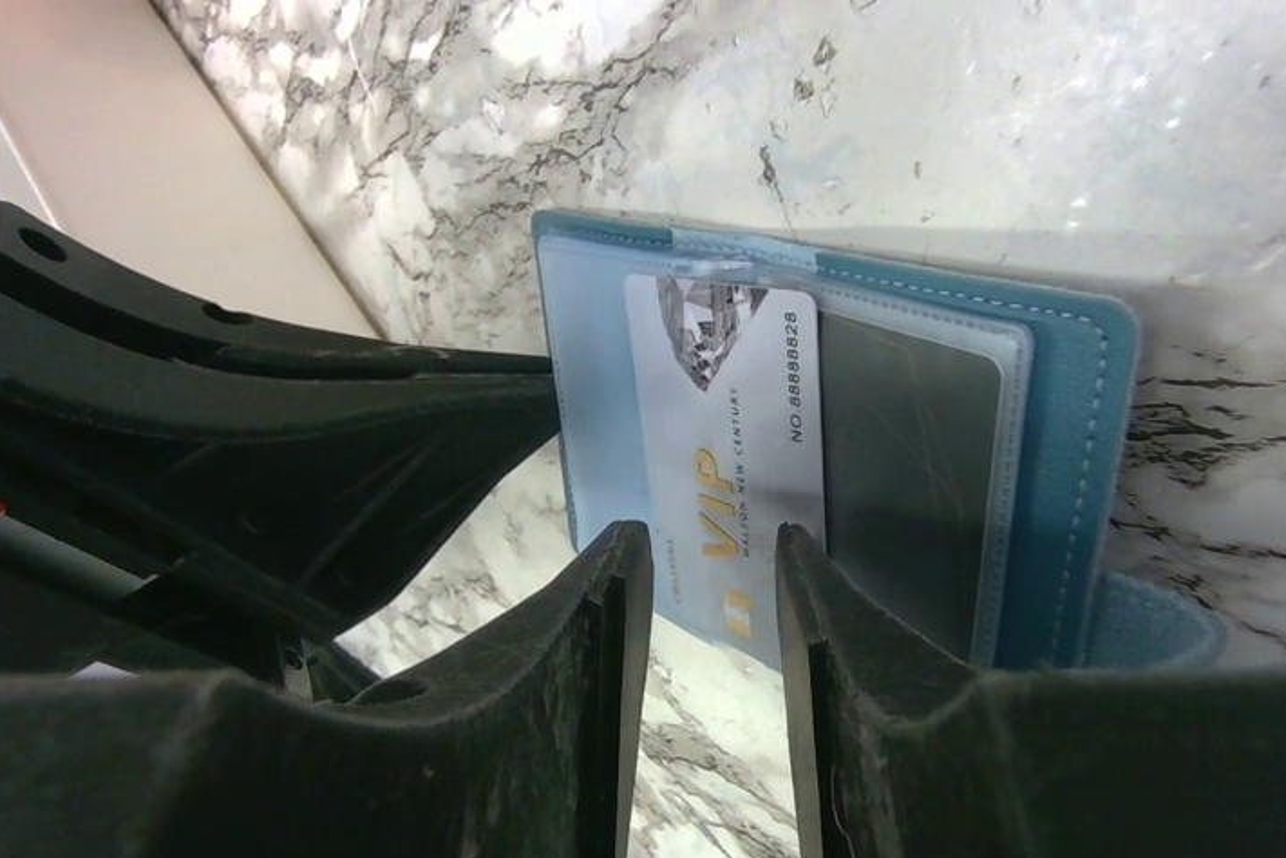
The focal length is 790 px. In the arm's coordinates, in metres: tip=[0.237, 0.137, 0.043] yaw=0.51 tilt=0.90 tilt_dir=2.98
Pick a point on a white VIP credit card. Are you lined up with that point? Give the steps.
White VIP credit card: at (726, 335)
Where the gripper would land if lowered straight down: (776, 506)
Offset right in the image ≈ -0.014 m
Offset up in the image ≈ 0.033 m
Image right, in the arm's axes = (cos(yaw), sin(yaw)) = (cos(0.51), sin(0.51)) = (0.873, 0.488)
Image up, in the arm's axes = (-sin(yaw), cos(yaw)) = (-0.488, 0.873)
Move = offset right × image right + offset up × image up = -0.014 × (0.873, 0.488) + 0.033 × (-0.488, 0.873) = (-0.028, 0.022) m
Goal = tip + move = (0.237, 0.137) + (-0.028, 0.022) = (0.209, 0.159) m
Length of the move = √((-0.028)² + 0.022²) = 0.036 m
Lined up (within 0.02 m)? 0.036 ≥ 0.02, so no
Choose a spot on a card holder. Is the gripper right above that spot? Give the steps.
Card holder: at (1082, 616)
Where the gripper would land if lowered straight down: (776, 506)
Offset right in the image ≈ 0.061 m
Offset up in the image ≈ -0.002 m
Image right, in the arm's axes = (cos(yaw), sin(yaw)) = (cos(0.51), sin(0.51)) = (0.873, 0.488)
Image up, in the arm's axes = (-sin(yaw), cos(yaw)) = (-0.488, 0.873)
Move = offset right × image right + offset up × image up = 0.061 × (0.873, 0.488) + (-0.002) × (-0.488, 0.873) = (0.054, 0.028) m
Goal = tip + move = (0.237, 0.137) + (0.054, 0.028) = (0.291, 0.165) m
Length of the move = √(0.054² + 0.028²) = 0.061 m
Lined up (within 0.02 m)? 0.061 ≥ 0.02, so no
